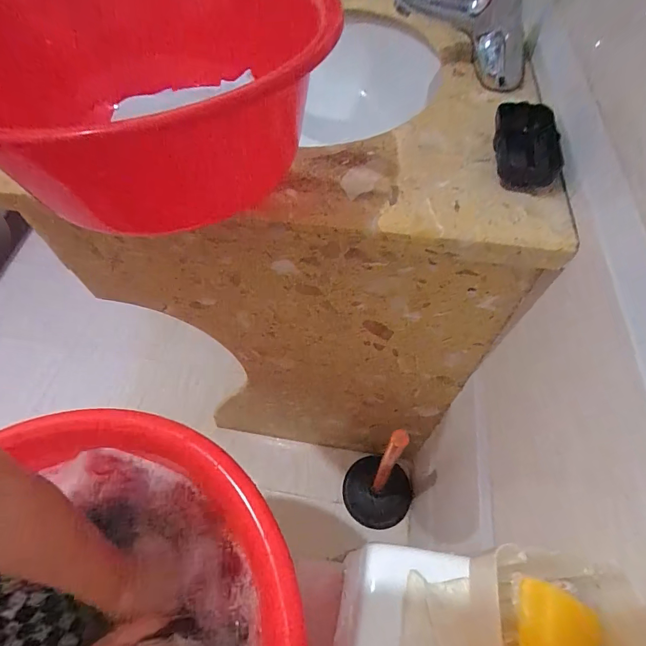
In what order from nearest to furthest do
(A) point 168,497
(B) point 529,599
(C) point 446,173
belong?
(B) point 529,599 < (C) point 446,173 < (A) point 168,497

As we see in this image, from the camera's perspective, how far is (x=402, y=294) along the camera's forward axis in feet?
1.44

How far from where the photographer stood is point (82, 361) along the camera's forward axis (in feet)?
4.55

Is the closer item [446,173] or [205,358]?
[446,173]

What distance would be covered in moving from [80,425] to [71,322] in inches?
42.63

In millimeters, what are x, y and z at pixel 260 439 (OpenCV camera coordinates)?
(-167, 310, 1025)

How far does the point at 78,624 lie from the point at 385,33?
0.95 m

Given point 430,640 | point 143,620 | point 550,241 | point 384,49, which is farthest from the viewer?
point 384,49

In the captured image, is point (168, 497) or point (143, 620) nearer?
point (143, 620)

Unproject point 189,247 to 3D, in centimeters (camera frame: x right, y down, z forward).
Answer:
(-14.8, -8.4, 42.8)

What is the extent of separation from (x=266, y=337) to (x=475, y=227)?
345 millimetres

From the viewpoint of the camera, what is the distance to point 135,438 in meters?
0.47

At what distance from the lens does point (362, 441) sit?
94.1cm

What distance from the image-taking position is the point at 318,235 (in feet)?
1.15

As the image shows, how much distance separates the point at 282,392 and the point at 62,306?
1057 millimetres

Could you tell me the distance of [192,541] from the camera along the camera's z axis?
0.46 meters

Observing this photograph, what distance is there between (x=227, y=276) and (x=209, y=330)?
151 mm

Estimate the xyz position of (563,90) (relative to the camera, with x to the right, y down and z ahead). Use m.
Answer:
(0.240, -0.231, 0.383)

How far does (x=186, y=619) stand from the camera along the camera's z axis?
1.385 feet

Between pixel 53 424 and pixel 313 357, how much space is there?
0.35m

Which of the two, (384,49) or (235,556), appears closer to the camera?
(235,556)

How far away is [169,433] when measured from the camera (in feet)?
1.50

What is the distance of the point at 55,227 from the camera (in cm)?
43.9
